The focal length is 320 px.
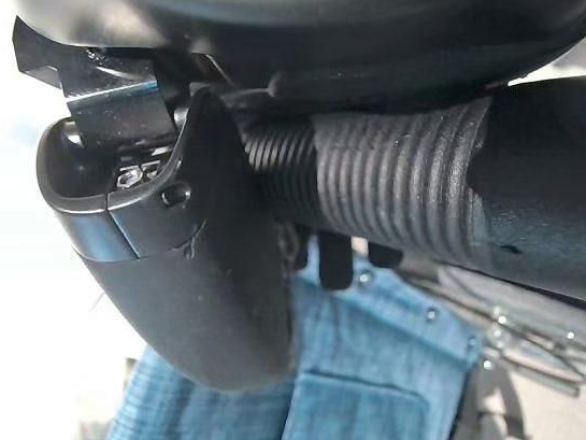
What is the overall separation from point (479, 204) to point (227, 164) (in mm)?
44

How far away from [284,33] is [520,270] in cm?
5.3

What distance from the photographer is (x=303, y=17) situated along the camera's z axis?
45 millimetres

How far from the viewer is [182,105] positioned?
0.06m

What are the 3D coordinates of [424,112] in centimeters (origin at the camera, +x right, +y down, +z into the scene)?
(2.4, -1.9, 5.9)

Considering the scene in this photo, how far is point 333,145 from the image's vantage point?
66mm

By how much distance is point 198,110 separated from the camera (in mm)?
58

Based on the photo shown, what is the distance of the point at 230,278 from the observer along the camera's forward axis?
2.44 inches

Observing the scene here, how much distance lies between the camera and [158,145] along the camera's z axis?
0.190ft

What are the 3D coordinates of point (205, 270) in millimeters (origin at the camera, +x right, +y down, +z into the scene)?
(-16, 9, 59)

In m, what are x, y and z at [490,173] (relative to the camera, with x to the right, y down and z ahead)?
(0.031, -0.007, 0.050)

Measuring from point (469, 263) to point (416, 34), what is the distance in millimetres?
38

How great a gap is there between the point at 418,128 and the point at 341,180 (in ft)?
0.06

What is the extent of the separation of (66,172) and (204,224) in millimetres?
26

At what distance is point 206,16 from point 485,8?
0.123 feet

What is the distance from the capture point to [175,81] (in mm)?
58

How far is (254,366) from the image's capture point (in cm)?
7.5

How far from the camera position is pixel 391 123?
2.40 inches
